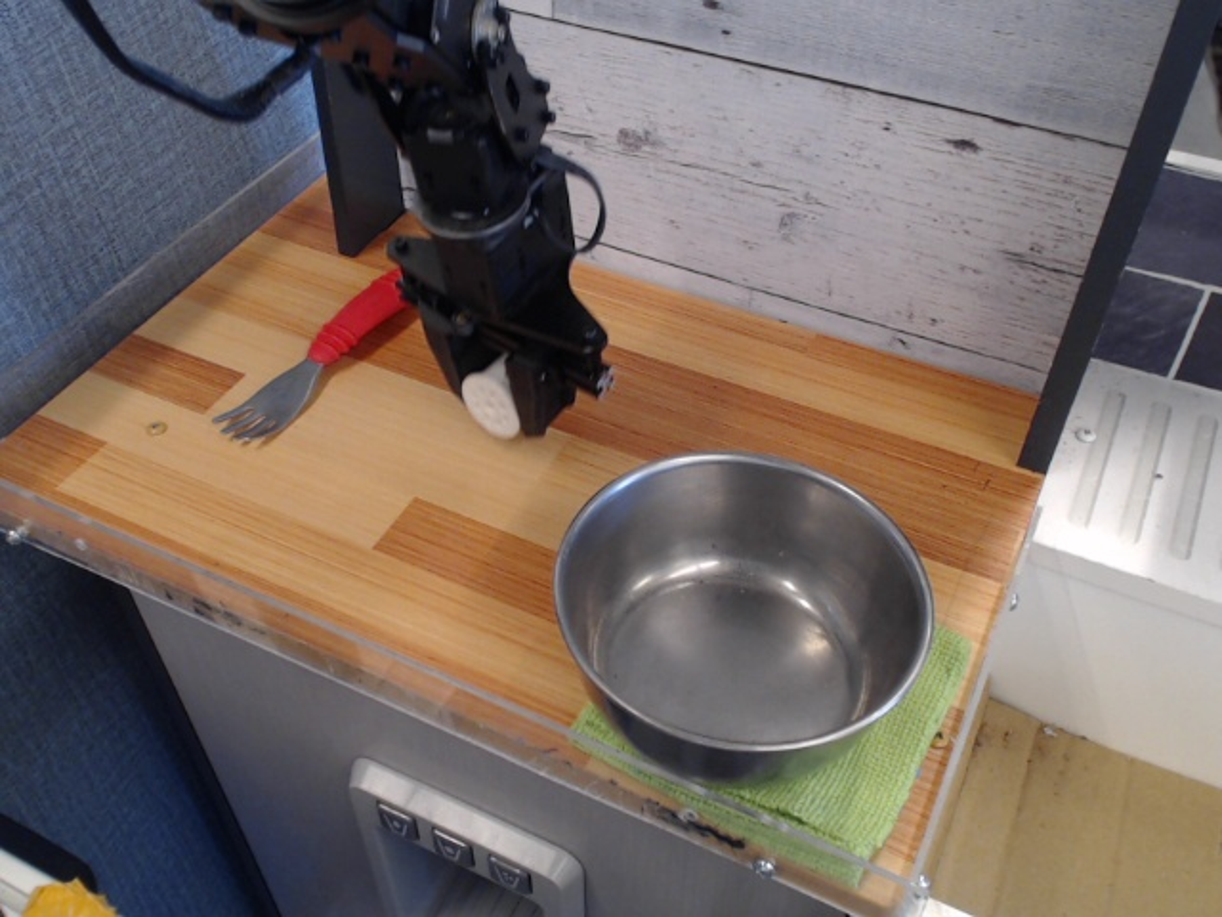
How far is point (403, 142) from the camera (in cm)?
38.3
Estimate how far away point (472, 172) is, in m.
0.375
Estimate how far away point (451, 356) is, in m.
0.462
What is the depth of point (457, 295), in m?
0.430
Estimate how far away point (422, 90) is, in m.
0.378
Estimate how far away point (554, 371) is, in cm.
43.7
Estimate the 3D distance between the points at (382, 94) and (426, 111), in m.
0.015
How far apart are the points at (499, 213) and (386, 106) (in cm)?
4.9
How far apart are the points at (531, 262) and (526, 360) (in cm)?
3.6
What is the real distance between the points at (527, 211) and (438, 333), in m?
0.079
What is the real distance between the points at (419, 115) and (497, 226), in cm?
4.3
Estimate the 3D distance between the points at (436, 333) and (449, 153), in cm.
10.0
